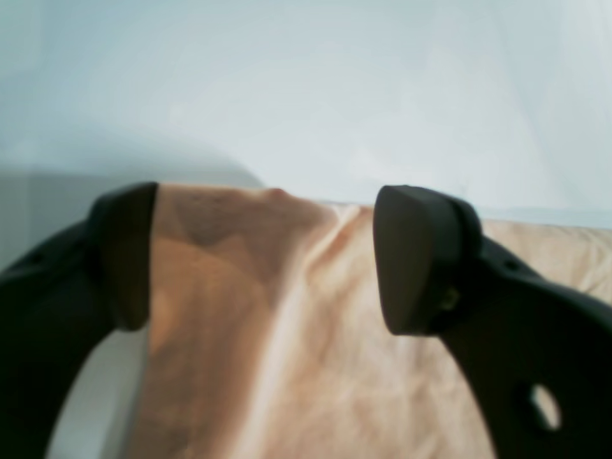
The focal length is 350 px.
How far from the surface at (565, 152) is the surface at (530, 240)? Best guess: 5.5 centimeters.
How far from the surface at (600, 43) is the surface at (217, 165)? Best guess: 24.6 centimeters.
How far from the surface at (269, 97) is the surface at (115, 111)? Best guess: 5.5 centimeters.
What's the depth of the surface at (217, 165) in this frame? That's 12.2 centimeters.
